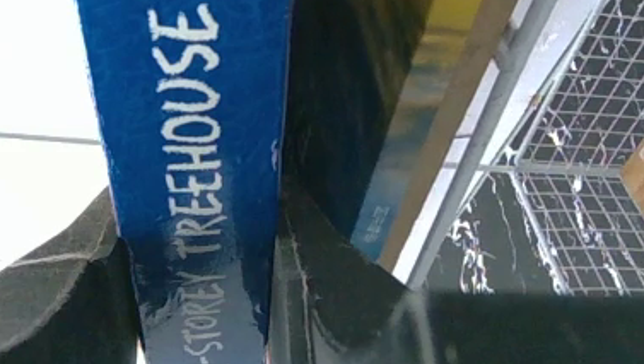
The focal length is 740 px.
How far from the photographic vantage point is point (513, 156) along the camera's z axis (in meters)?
0.61

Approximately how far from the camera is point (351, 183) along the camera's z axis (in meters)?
0.17

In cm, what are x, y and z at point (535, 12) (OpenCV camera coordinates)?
(3.7, -3.0, 13.1)

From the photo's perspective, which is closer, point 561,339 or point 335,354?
point 561,339

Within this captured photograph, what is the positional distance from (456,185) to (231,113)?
0.279ft

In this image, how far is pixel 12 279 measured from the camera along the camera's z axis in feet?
0.29

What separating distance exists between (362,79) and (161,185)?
0.07 m

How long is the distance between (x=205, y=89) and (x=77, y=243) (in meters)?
0.04

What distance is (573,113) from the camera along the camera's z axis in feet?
1.76

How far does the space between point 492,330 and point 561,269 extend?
21.36 inches

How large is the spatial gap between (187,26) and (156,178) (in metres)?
0.03

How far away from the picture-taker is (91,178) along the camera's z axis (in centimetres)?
39.6

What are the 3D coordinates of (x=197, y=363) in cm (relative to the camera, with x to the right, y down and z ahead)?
(-2.3, 3.2, 13.6)

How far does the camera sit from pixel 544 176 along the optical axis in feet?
1.88

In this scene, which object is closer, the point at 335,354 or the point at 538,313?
the point at 538,313

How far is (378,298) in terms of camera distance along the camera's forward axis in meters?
0.09

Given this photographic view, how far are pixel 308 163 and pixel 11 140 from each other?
253 millimetres

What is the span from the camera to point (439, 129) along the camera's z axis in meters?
0.15

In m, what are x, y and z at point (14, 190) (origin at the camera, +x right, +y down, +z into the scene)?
(-0.161, 0.005, 0.376)

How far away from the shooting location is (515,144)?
0.61 meters
